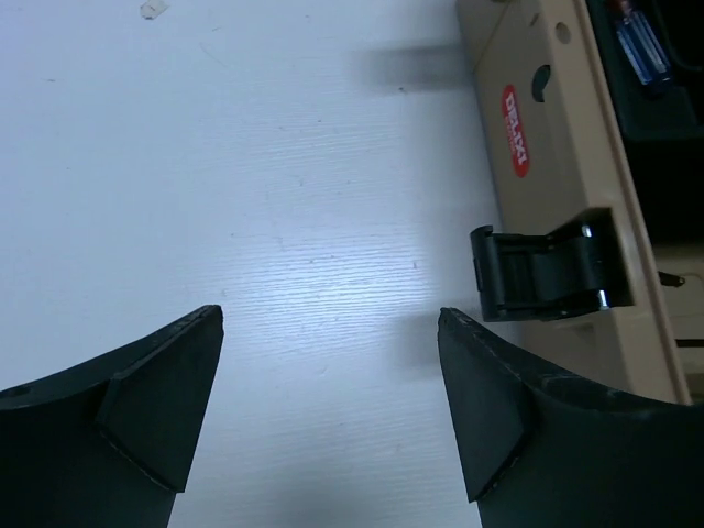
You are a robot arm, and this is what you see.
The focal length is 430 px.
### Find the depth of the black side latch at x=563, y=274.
I'd say 23.7 centimeters.

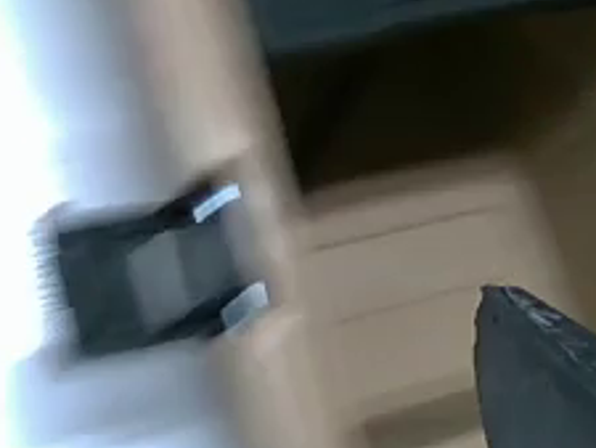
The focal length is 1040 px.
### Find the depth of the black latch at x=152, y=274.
I'd say 35.8 centimeters.

